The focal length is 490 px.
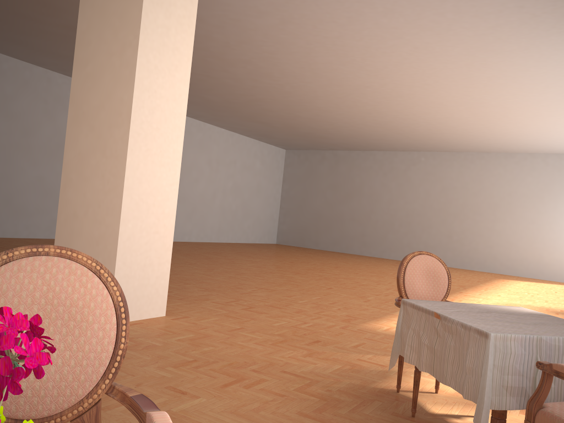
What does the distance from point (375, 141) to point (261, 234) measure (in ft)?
19.8

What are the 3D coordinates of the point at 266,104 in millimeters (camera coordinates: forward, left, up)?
(12822, 398, 2954)

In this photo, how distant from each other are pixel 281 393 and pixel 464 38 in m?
6.30

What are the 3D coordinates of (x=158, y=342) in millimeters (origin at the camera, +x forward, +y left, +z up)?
(3793, 960, -970)

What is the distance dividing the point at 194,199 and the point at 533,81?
34.8 ft

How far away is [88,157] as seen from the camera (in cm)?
446

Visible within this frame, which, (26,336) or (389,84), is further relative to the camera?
(389,84)

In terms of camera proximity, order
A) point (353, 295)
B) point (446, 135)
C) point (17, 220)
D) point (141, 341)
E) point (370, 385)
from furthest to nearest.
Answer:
1. point (446, 135)
2. point (17, 220)
3. point (353, 295)
4. point (141, 341)
5. point (370, 385)

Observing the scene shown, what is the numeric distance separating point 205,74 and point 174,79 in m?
6.26

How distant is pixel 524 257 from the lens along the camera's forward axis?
15.7 metres

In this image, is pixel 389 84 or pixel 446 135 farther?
pixel 446 135

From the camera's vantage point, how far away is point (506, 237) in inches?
629

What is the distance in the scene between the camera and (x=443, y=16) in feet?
21.6

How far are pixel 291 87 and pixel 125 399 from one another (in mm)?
10317

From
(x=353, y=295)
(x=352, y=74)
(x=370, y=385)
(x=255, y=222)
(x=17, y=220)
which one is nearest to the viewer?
(x=370, y=385)

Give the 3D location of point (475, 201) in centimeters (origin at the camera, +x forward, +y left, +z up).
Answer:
(1656, -654, 53)

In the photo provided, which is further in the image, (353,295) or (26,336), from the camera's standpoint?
(353,295)

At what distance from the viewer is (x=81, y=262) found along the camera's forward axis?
1155mm

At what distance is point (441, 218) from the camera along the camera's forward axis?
17.1 meters

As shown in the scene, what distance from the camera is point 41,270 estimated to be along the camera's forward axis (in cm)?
110

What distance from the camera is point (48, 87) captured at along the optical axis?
11.6 meters

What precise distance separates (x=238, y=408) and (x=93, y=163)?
2762 mm

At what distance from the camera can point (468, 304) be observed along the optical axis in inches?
109
